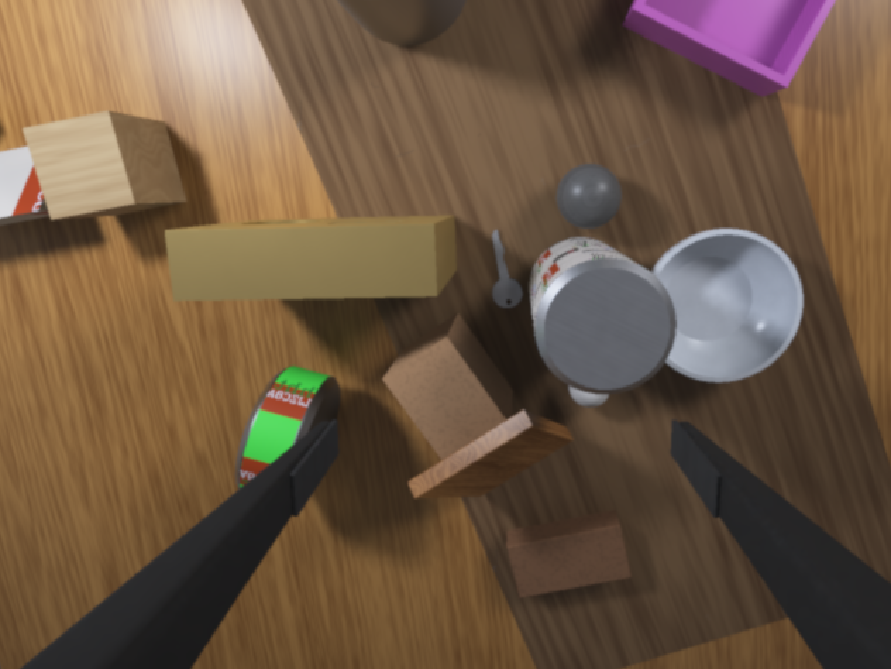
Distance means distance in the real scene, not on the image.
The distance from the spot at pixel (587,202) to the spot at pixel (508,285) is 0.081 metres.
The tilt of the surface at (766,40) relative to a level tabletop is 0 degrees.
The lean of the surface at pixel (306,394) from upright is 25 degrees.
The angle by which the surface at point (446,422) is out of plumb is 90 degrees.
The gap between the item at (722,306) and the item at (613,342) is 0.004 metres.
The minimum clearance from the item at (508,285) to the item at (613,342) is 0.005 metres.
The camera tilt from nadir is 16 degrees.
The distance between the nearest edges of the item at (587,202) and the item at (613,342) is 0.007 metres.
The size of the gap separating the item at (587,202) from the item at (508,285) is 0.044 metres.
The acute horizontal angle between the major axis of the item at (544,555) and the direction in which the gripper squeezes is 13 degrees.
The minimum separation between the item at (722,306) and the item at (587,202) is 0.039 metres.
